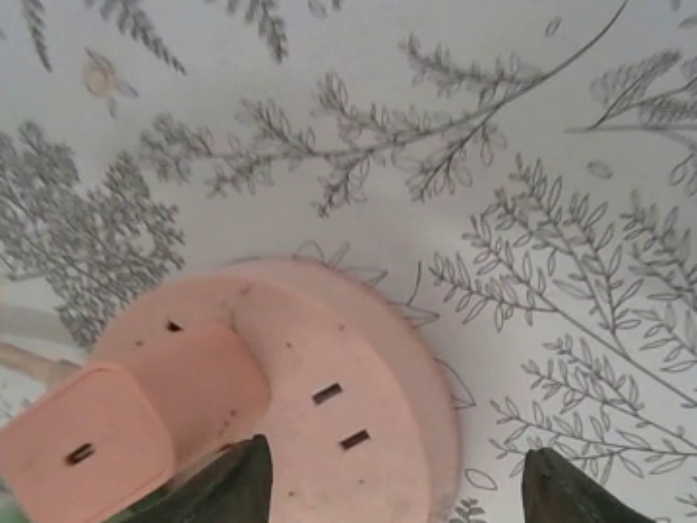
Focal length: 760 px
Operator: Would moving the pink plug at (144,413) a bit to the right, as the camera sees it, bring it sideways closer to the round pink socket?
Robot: Yes
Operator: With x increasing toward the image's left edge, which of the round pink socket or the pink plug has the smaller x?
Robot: The round pink socket
